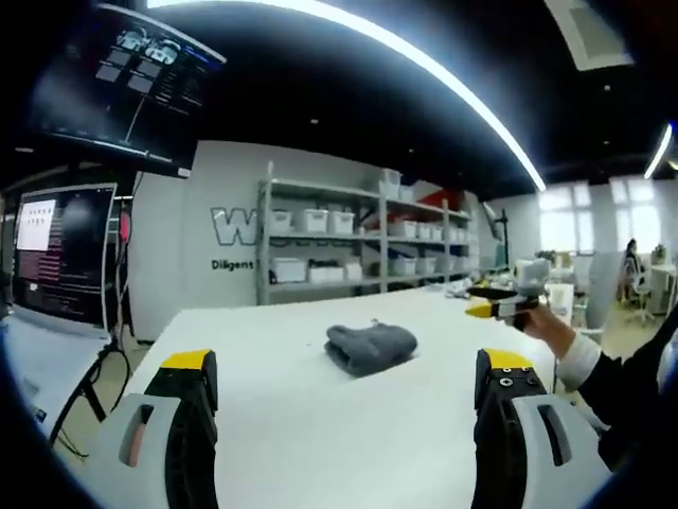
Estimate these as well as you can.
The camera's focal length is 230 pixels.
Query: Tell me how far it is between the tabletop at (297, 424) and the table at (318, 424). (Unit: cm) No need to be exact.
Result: 3
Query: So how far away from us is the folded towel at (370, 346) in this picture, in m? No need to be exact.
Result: 0.49
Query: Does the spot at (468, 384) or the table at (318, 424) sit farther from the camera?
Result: spot at (468, 384)
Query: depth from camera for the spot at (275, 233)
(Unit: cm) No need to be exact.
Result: 230
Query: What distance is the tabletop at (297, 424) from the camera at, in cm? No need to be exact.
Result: 28
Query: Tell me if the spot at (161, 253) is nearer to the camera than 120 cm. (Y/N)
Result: N
